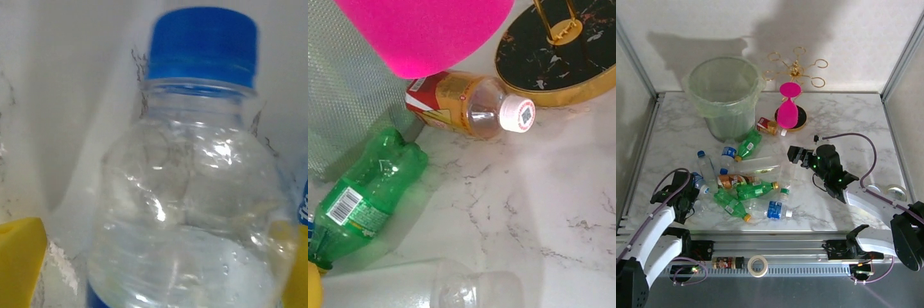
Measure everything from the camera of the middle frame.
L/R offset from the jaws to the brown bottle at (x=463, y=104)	Left: 1.7 cm
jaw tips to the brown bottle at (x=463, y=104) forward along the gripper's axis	20.8 cm
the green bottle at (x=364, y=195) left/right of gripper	Left
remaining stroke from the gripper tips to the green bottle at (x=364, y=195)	18.1 cm
